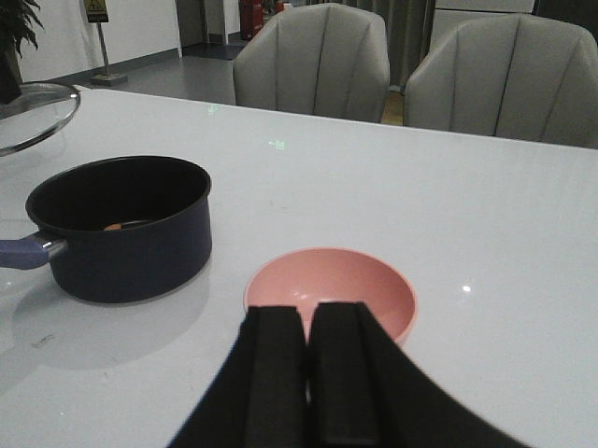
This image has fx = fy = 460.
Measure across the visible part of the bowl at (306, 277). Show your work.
True size: about 13.3 cm
Opposite edges: (245, 287), (416, 299)
Apparent size = sqrt((416 - 245)^2 + (299 - 287)^2) = 171 px
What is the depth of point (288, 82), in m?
1.427
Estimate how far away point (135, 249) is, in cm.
40.5
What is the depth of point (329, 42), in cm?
138.0
